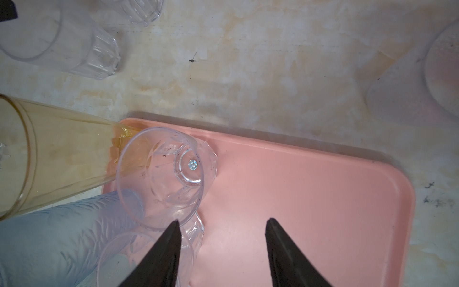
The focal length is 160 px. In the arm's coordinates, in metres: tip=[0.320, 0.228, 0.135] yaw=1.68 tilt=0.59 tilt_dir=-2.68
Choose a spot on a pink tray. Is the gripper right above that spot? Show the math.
Pink tray: pixel (340, 201)
Where the gripper would land: (242, 185)
Error right in the image ≈ 0.114 m
Error up in the image ≈ -0.014 m
Image right, in the arm's axes = (cos(yaw), sin(yaw)) = (cos(1.68), sin(1.68)) = (-0.109, 0.994)
Image up, in the arm's axes = (-sin(yaw), cos(yaw)) = (-0.994, -0.109)
Move = error right · image right + error up · image up = 0.114 · (-0.109, 0.994) + (-0.014) · (-0.994, -0.109) = (0.001, 0.115) m
Target = tip + move = (0.320, 0.228) + (0.001, 0.115) = (0.321, 0.343) m
Distance to move = √(0.001² + 0.115²) = 0.115 m
Lined up (within 0.02 m)? 0.115 ≥ 0.02, so no
